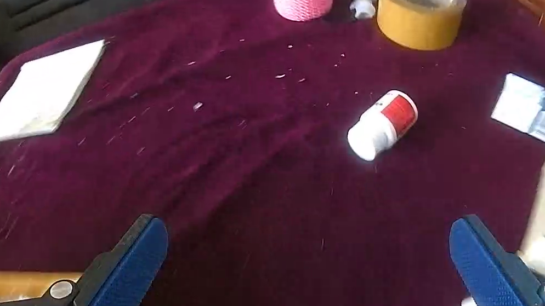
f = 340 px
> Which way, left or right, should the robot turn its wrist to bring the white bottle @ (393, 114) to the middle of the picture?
right
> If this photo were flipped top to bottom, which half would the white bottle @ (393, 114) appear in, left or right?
right
